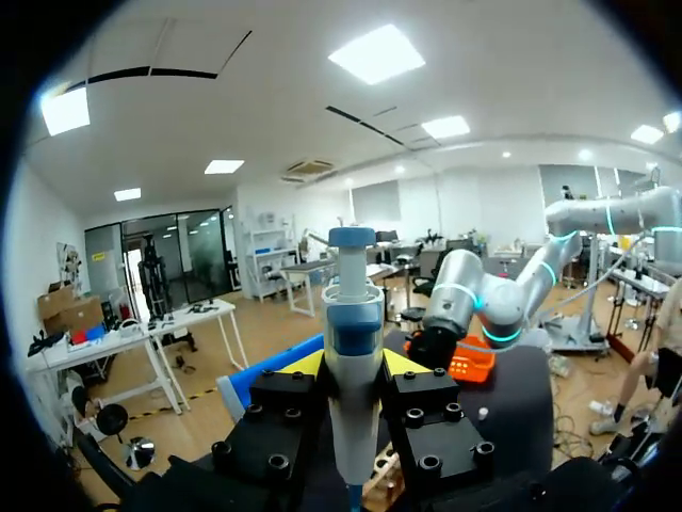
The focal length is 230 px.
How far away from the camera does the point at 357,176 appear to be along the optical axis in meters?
5.016

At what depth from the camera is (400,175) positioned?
16.852 ft

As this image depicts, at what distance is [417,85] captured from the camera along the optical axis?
1.622m

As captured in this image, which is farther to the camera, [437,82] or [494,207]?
[494,207]

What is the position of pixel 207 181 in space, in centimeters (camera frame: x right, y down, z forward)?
(-284.0, -166.6, 355.2)

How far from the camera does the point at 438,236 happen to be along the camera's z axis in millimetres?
4676

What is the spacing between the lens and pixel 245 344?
2.563m

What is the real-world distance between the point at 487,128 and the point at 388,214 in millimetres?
3731

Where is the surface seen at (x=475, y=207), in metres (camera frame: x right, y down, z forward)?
(2.856, -1.369, 4.545)

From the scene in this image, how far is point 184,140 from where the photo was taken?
1.827m

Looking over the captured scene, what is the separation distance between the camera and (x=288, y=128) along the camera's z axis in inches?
92.63

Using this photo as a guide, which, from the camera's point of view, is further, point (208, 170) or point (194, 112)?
point (208, 170)

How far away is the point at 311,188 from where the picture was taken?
5716mm

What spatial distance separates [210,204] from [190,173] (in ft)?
7.176

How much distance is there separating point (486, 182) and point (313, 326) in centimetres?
469.4

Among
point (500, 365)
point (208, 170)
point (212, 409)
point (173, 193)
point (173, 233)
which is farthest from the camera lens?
point (173, 233)

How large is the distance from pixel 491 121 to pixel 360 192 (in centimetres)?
449.2
